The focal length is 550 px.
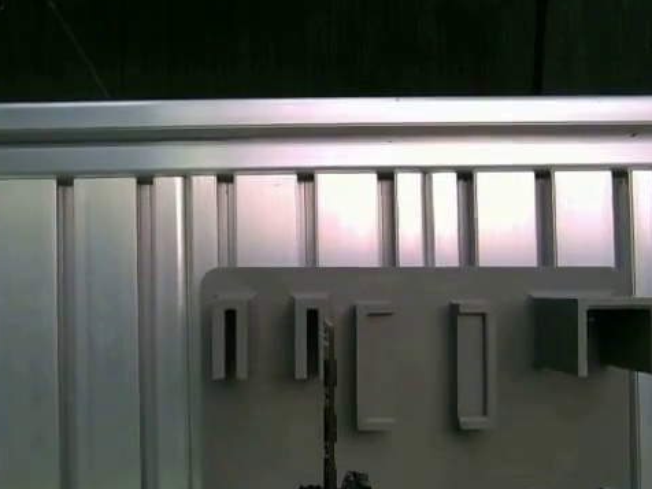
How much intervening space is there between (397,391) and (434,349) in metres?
0.027

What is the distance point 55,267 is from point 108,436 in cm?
8.6

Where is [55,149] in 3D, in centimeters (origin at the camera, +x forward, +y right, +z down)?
(26.1, -13.3, -4.7)

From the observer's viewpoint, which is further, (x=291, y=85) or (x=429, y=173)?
(x=291, y=85)

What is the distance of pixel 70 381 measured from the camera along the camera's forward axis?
0.251m

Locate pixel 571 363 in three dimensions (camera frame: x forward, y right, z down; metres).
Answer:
(0.235, 0.105, 0.051)

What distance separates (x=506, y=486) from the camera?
0.850ft

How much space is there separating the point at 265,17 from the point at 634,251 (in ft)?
3.229

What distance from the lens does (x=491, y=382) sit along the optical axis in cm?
25.2

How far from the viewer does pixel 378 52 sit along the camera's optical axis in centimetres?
111.7

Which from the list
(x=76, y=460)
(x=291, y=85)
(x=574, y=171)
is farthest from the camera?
(x=291, y=85)

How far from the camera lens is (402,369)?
10.22 inches

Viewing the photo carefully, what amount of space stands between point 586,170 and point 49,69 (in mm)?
1082

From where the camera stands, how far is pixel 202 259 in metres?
0.262

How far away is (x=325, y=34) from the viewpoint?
1.113 meters

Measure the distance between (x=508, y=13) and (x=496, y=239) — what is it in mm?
1030

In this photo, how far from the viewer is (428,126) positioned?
278 mm

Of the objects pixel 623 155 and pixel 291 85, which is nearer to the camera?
pixel 623 155

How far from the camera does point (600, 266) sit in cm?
27.8

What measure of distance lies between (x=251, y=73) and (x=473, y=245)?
0.913 metres

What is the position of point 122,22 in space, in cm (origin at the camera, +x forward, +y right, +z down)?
(108.4, -40.7, -44.3)

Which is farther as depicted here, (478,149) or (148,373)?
(478,149)

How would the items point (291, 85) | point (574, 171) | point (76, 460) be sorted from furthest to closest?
point (291, 85) → point (574, 171) → point (76, 460)
